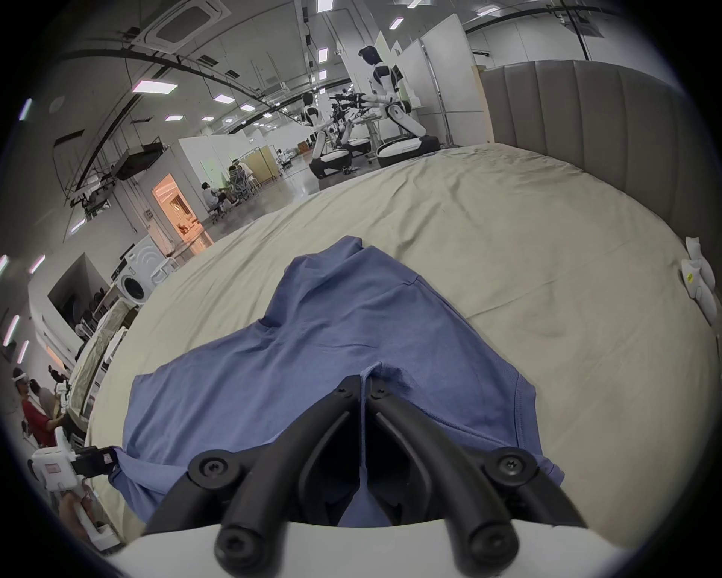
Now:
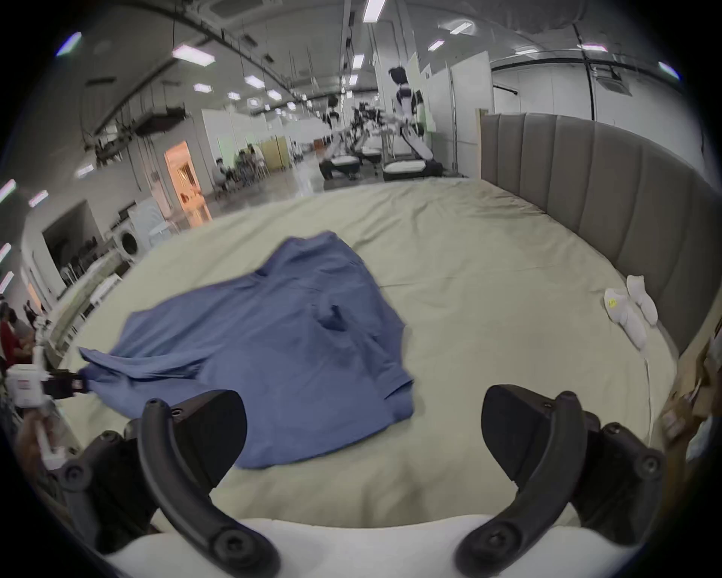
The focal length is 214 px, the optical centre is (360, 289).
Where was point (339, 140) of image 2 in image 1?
[323, 137]
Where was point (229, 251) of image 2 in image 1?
[225, 289]
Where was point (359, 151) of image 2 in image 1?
[346, 144]
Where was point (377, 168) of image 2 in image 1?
[369, 156]
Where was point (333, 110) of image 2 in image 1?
[310, 107]
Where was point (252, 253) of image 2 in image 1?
[252, 288]
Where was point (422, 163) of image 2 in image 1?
[417, 140]
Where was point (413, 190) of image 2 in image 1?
[431, 166]
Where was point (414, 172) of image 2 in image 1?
[411, 152]
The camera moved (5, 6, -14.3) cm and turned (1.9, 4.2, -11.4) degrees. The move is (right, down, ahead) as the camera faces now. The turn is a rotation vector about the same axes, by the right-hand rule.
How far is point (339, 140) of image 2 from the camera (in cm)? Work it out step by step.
Match in image 1: (323, 137)
Lens distortion: too large to triangulate
Depth ≈ 321.3 cm
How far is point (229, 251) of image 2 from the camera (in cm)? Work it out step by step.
Match in image 1: (225, 289)
Lens distortion: too large to triangulate
Depth ≈ 55.0 cm
